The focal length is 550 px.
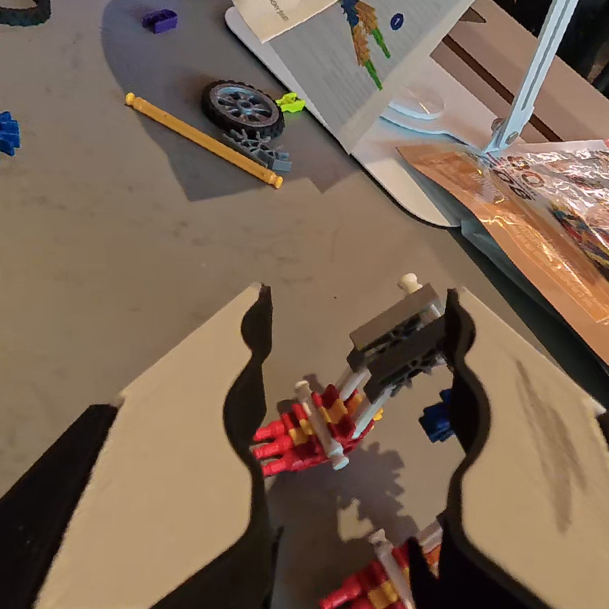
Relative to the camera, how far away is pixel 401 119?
36.4 centimetres

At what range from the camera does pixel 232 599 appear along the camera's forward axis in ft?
0.225

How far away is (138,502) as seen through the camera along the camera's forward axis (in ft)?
0.250

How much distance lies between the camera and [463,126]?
1.283 ft

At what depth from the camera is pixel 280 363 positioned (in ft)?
0.713

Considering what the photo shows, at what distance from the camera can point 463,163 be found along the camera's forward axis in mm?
341

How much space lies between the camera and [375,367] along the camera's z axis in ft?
0.524
